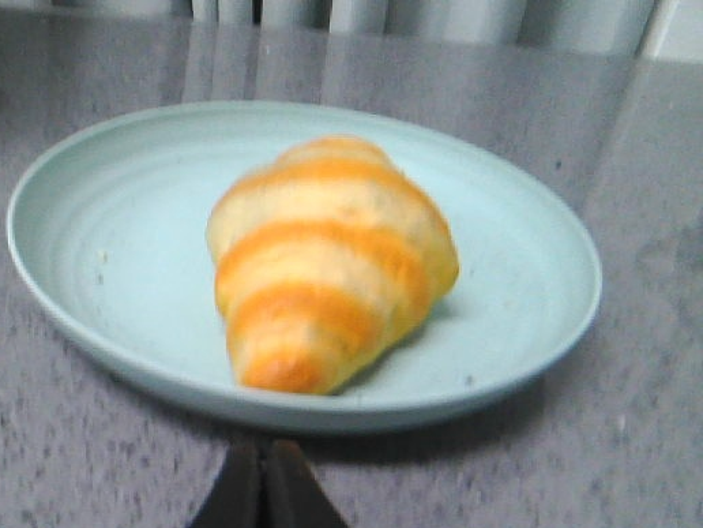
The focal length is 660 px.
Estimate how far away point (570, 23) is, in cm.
56.2
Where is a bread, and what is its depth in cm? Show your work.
Location: (329, 264)
Opposite edges: (225, 331), (418, 187)
Apparent size = √((418 - 225)² + (331 - 187)²) = 241 px
Actual size ≈ 7.7 cm
Distance from the camera = focal length · actual size / apparent size = 660 · 7.7 / 241 = 21.1 cm
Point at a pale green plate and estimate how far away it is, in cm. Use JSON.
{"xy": [91, 246], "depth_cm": 25.3}
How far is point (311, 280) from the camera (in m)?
0.191
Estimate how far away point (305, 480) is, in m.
0.098
